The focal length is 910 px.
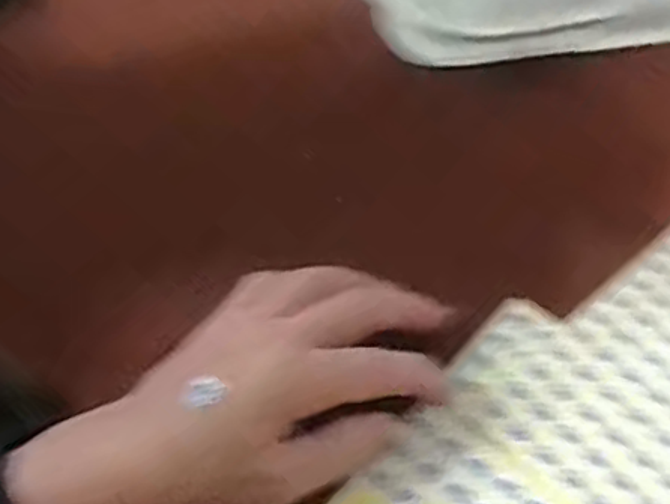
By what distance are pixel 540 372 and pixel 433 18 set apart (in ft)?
0.68

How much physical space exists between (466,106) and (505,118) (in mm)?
23

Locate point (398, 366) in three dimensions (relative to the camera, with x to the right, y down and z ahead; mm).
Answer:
(26, 46, 366)

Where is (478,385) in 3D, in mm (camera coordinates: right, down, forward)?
(60, 56, 378)

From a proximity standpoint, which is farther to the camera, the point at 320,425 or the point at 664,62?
the point at 664,62

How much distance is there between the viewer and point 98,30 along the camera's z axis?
0.63 metres

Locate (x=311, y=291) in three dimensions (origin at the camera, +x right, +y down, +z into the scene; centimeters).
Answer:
(-0.9, 1.6, 36.7)

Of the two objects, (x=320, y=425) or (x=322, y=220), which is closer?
(x=320, y=425)

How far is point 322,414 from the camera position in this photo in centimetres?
34.6

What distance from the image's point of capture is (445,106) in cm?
50.6

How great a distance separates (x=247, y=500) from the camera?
0.34m

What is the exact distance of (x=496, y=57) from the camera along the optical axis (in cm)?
50.7

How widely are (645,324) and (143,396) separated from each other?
0.21 meters

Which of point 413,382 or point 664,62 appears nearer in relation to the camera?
point 413,382

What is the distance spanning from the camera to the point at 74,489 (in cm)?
32.8

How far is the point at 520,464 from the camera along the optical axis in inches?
13.96

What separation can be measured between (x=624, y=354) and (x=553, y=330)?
0.03m

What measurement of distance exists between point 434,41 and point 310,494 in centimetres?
25.9

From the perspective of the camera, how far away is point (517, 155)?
0.50 metres

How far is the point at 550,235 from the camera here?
49.2 centimetres

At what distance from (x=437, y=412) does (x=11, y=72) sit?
405 mm
